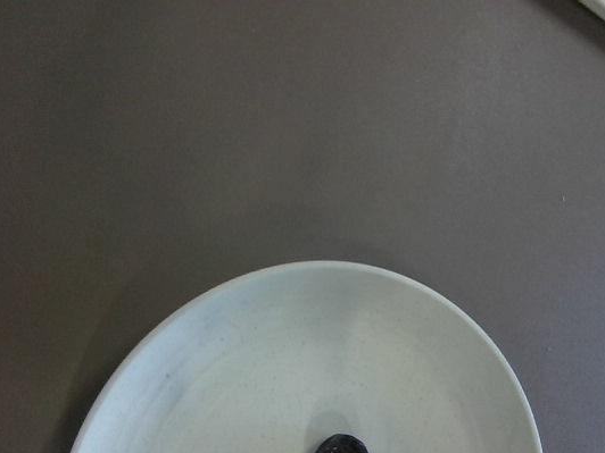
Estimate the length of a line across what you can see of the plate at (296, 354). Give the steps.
Physical span ≈ 17.7 cm
Edges: (96, 403), (527, 403)
Span in pixels = 527 − 96 = 431 px
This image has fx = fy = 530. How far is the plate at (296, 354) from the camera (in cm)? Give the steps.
Distance = focal length × physical span / span in pixels = 530 × 17.7 / 431 = 21.8 cm
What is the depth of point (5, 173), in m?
0.212
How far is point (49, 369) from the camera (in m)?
0.210
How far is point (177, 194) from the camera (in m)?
0.230
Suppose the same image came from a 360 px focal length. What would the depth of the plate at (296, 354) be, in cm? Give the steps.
Distance = focal length × physical span / span in pixels = 360 × 17.7 / 431 = 14.8 cm
